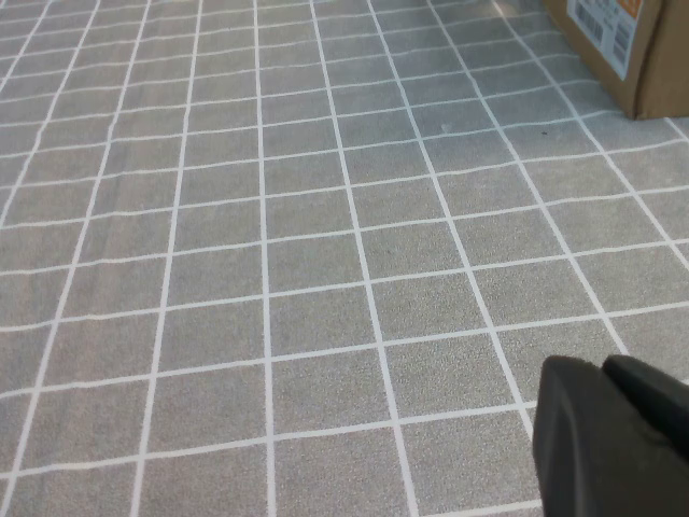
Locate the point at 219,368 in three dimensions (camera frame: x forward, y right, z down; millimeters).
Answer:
(276, -51, 41)

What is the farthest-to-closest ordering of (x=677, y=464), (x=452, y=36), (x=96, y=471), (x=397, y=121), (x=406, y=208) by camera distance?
(x=452, y=36), (x=397, y=121), (x=406, y=208), (x=96, y=471), (x=677, y=464)

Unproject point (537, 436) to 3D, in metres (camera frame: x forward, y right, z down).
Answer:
(0.116, 0.035, 0.029)

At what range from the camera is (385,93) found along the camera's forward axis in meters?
0.43

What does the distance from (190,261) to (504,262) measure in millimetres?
154

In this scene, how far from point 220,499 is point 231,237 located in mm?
145

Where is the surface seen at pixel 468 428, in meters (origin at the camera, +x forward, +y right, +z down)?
(0.246, 0.048, 0.058)

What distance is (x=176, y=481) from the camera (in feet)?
0.79

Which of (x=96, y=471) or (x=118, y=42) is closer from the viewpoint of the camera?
(x=96, y=471)

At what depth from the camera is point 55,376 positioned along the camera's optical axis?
0.28 meters

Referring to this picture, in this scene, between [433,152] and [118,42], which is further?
[118,42]

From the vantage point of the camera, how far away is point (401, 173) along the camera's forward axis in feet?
1.20

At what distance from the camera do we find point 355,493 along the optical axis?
0.756ft

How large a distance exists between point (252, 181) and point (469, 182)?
0.12m

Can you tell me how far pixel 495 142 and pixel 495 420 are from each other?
0.19 metres

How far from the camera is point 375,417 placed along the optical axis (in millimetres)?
252

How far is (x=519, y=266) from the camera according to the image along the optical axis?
0.31 metres

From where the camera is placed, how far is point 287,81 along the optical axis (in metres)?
0.46

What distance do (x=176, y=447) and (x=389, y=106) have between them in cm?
26.0

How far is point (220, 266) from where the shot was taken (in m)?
0.32

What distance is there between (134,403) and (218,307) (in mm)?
58

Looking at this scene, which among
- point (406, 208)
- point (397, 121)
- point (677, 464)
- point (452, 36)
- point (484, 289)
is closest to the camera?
point (677, 464)

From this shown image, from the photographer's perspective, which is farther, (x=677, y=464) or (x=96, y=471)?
(x=96, y=471)
